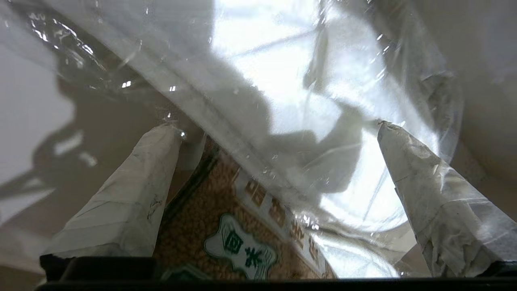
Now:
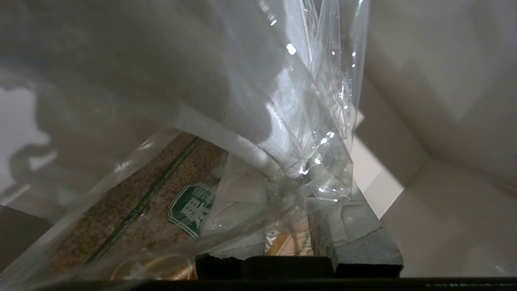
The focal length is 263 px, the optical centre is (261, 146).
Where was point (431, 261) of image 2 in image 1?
out of view
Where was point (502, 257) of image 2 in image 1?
out of view
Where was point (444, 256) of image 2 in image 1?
out of view
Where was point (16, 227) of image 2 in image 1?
out of view
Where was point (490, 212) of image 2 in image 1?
out of view
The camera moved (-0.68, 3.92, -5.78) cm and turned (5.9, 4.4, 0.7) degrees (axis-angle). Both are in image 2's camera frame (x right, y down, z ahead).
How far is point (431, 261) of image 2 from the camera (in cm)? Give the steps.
Match in image 1: out of view, so can't triangulate
Depth by eye ~ 28.1 cm
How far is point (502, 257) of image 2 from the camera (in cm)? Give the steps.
Match in image 1: out of view, so can't triangulate
Depth by eye ~ 24.2 cm
